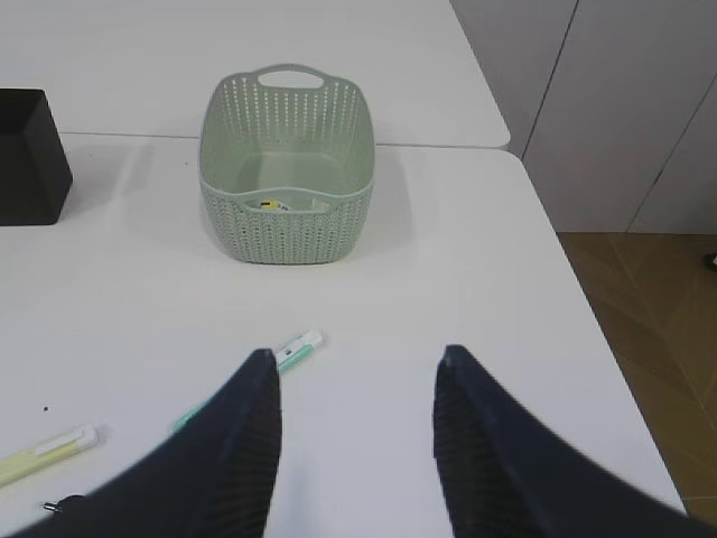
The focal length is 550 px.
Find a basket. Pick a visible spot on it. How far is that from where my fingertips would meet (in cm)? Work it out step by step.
Where the fingertips would meet: at (355, 363), depth ~ 12.1 cm
Basket: at (286, 168), depth ~ 61.4 cm
Ahead = object depth - fingertip depth = 61.4 - 12.1 = 49.3 cm
Right of the fingertips ~ -8.2 cm
Down from the fingertips ~ -11.4 cm
Total distance = sqrt(ahead**2 + right**2 + down**2) = sqrt(49.3**2 + (-8.2)**2 + (-11.4)**2) = 51.3 cm
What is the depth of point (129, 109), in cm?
67.6
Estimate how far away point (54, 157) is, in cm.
52.1
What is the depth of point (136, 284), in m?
0.477
